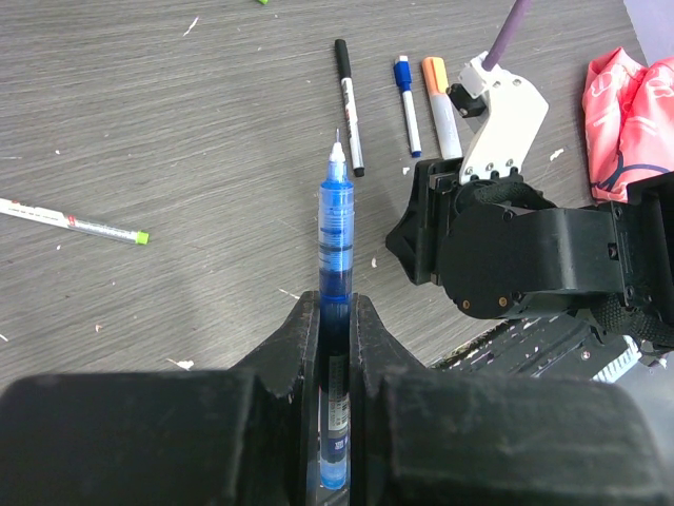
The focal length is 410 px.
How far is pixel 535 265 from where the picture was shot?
0.175m

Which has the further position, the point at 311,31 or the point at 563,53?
the point at 563,53

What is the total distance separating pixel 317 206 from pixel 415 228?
0.313ft

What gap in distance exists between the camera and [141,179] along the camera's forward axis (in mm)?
329

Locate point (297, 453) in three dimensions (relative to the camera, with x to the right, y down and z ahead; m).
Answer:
(-0.006, 0.030, 0.062)

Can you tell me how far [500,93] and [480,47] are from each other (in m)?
0.292

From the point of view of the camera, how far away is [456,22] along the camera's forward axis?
49.2 cm

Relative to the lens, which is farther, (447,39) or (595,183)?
(595,183)

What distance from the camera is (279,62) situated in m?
0.392

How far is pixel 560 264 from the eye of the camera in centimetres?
17.0

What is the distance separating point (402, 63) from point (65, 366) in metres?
0.411

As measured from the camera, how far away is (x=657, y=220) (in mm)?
200

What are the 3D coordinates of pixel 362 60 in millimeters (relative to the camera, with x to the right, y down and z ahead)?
(27, -203, 430)

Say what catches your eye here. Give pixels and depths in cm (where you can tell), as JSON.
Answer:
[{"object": "table", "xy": [158, 127], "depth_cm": 34.0}, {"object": "orange-ended pen", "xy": [442, 105]}, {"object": "black pen", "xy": [349, 105], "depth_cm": 40.5}, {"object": "blue-ended pen", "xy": [408, 105], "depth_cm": 43.5}, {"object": "blue pen", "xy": [336, 232], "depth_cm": 11.5}]

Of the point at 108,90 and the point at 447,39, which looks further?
the point at 447,39

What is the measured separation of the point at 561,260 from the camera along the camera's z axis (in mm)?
171

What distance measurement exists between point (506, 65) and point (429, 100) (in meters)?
0.142

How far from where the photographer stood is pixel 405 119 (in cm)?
44.0
